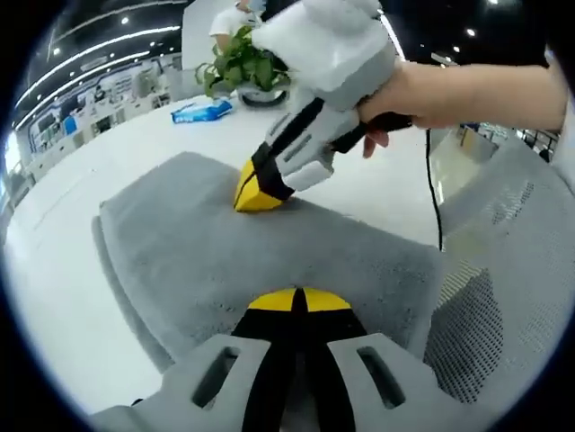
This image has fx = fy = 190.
The surface at [354, 186] sits 240 millimetres from the camera.
The grey towel located at [269, 261] sits 134 millimetres from the camera.
The surface at [184, 139] sits 333 millimetres from the camera.
